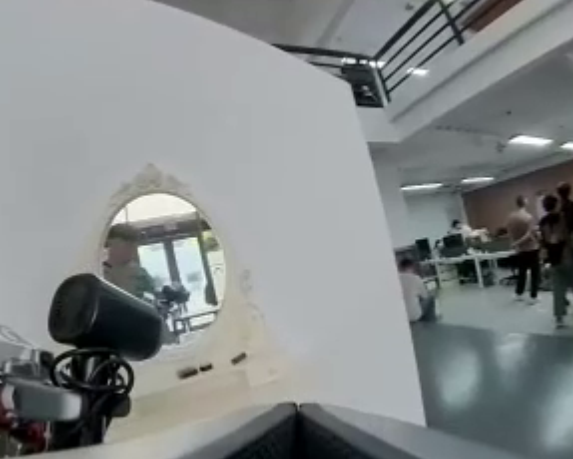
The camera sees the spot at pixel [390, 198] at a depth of 521 cm.
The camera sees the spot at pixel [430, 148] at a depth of 447 cm.
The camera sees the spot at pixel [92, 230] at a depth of 101 cm.
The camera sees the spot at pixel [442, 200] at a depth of 715 cm.
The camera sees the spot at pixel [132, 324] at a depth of 27 cm.
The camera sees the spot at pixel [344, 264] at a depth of 134 cm.
